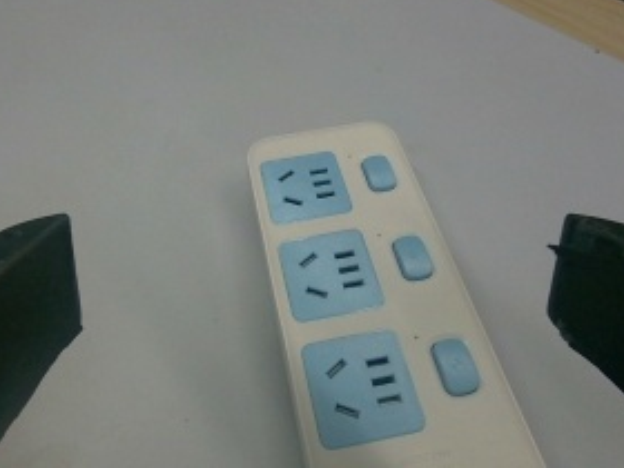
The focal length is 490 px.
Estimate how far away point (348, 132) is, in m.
0.22
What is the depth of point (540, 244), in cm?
22.0
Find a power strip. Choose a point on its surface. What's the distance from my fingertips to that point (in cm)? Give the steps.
Where the fingertips would meet: at (307, 228), depth ≈ 11.2 cm
Power strip: at (402, 395), depth ≈ 15.7 cm
Forward = object depth − fingertip depth = 15.7 − 11.2 = 4.5 cm
Right of the fingertips ≈ 3.5 cm
Down from the fingertips ≈ 5.7 cm
Distance = √(forward² + right² + down²) = √(4.5² + 3.5² + 5.7²) = 8.1 cm
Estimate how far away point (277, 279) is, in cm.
18.4
